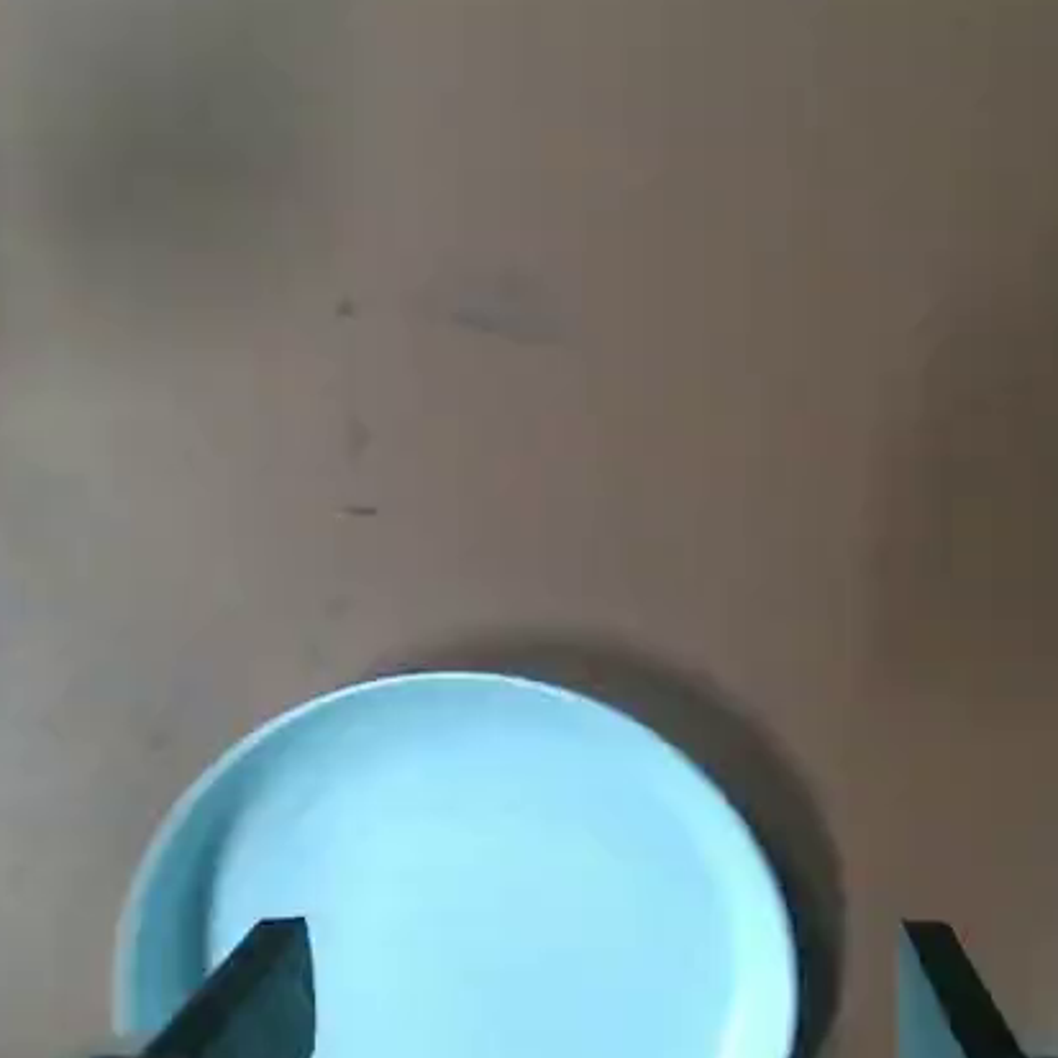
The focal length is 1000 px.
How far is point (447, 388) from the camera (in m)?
0.276
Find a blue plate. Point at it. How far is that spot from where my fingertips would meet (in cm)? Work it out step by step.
Where the fingertips would meet: pixel (612, 931), depth: about 15.6 cm
Blue plate: pixel (552, 938), depth: about 28.9 cm
Ahead = object depth - fingertip depth = 28.9 - 15.6 = 13.3 cm
Right of the fingertips: about -2.5 cm
Down from the fingertips: about 4.9 cm
Distance = sqrt(ahead^2 + right^2 + down^2) = sqrt(13.3^2 + (-2.5)^2 + 4.9^2) = 14.4 cm
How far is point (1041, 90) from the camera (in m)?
0.274
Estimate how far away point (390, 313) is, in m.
0.274
